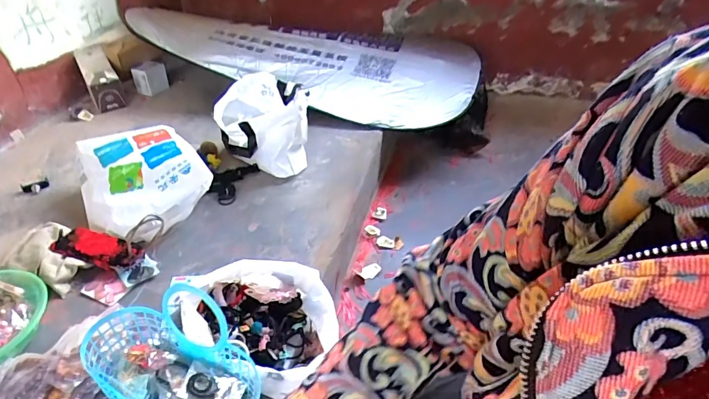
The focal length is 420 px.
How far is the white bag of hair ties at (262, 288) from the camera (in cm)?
74.9
